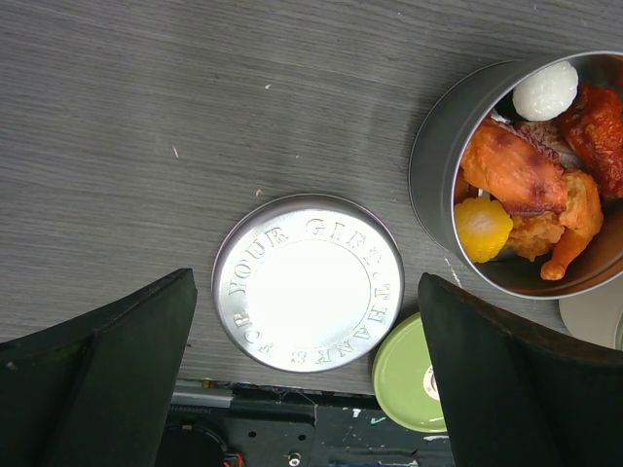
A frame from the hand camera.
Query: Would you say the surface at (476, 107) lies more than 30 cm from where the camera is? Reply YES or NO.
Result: NO
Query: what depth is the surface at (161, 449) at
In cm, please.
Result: The camera is 26.5 cm from the surface at (161, 449).
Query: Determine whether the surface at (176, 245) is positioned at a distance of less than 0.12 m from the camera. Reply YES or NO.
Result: NO
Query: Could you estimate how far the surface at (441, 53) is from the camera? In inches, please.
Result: Close to 9.1 in.
